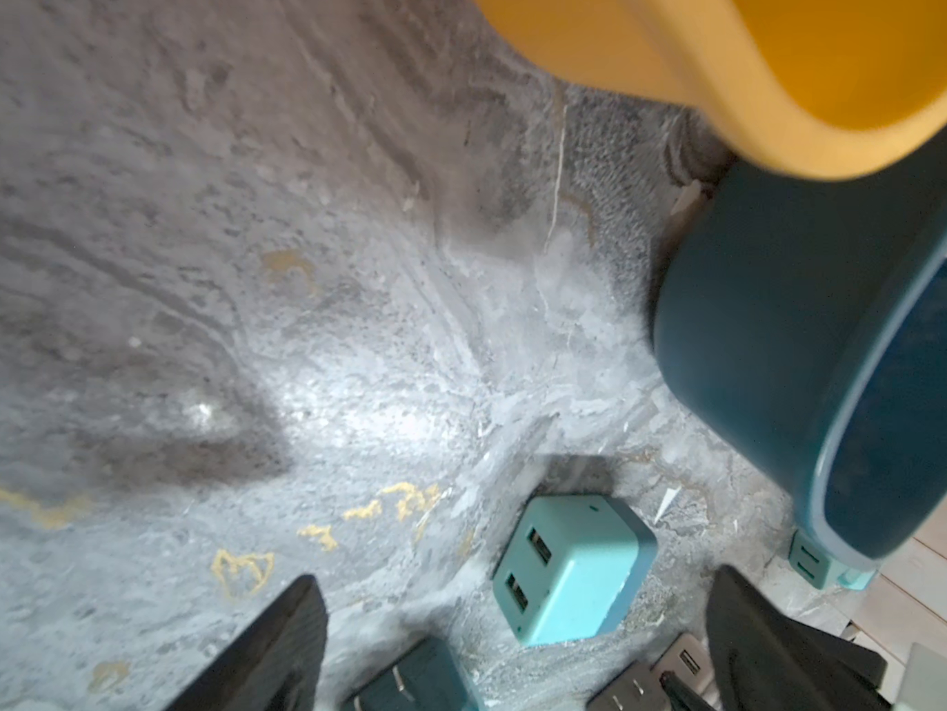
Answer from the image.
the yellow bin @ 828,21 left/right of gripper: Right.
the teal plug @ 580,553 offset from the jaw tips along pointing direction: 1.4 inches.
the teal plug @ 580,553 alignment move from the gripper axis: Right by 0.8 inches / down by 1.4 inches.
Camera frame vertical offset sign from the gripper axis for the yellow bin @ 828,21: Up.
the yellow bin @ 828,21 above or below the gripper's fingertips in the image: Above.
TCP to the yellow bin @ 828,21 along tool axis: 1.5 inches.
